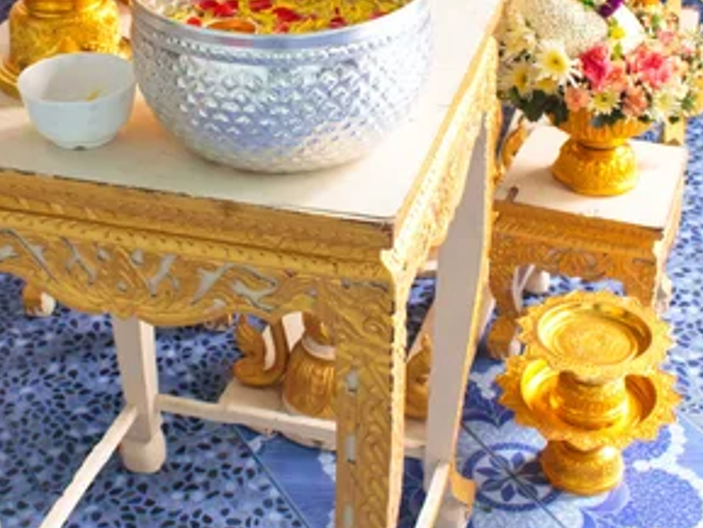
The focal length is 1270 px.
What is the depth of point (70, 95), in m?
1.007
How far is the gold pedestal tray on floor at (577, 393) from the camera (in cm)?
156.5
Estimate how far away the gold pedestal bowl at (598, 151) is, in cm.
171.4
